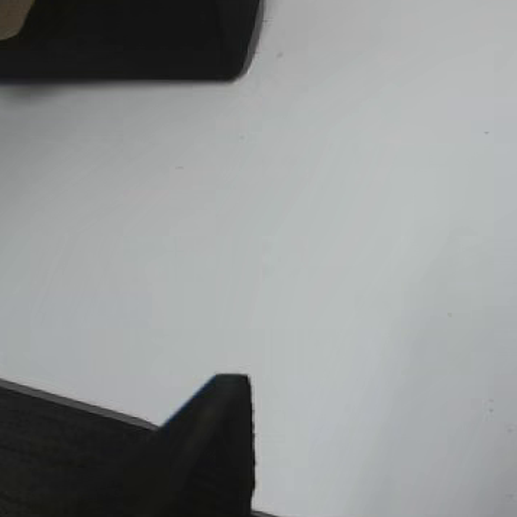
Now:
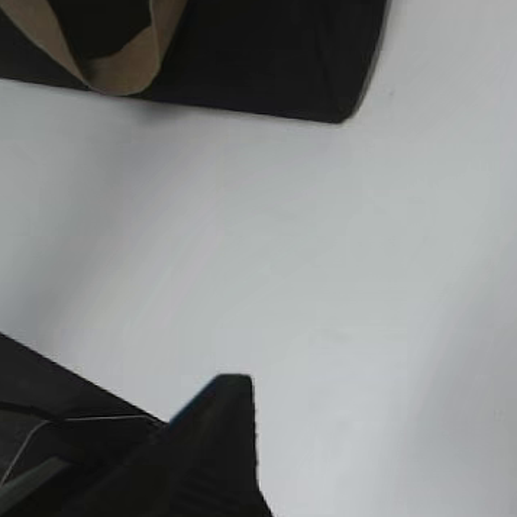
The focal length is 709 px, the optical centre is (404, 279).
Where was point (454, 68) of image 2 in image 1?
[336, 31]
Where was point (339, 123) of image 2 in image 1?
[230, 81]
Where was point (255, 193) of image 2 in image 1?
[145, 151]
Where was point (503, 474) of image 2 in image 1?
[465, 375]
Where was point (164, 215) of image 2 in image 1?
[40, 182]
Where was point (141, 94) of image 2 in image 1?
[10, 67]
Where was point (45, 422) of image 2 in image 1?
out of view
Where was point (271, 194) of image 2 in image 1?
[163, 150]
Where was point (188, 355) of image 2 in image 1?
[77, 316]
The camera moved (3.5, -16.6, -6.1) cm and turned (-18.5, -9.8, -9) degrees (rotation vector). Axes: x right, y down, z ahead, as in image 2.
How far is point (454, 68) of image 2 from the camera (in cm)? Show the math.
Same point in image 1: (336, 31)
Lens distortion: small
Without the rotation = (336, 31) rotated by (18.5, 9.8, 9) degrees = (525, -271)
Parallax in y = -271 − 68 = -339 px
Pixels from centre = -271 − 279 = -550 px
Depth = (focal length × move down − pixels from centre × move ahead) / parallax = (709 × (-16.6) − (-550) × (-6.1)) / (-339) = (-11769.4 − 3355) / (-339) = -15124.4 / (-339) = 44.6 cm
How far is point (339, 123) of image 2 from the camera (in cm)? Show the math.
Same point in image 1: (230, 81)
Lens distortion: small
Without the rotation = (230, 81) rotated by (18.5, 9.8, 9) degrees = (394, -211)
Parallax in y = -211 − 123 = -334 px
Pixels from centre = -211 − 279 = -490 px
Depth = (focal length × move down − pixels from centre × move ahead) / parallax = (709 × (-16.6) − (-490) × (-6.1)) / (-334) = (-11769.4 − 2989) / (-334) = -14758.4 / (-334) = 44.2 cm
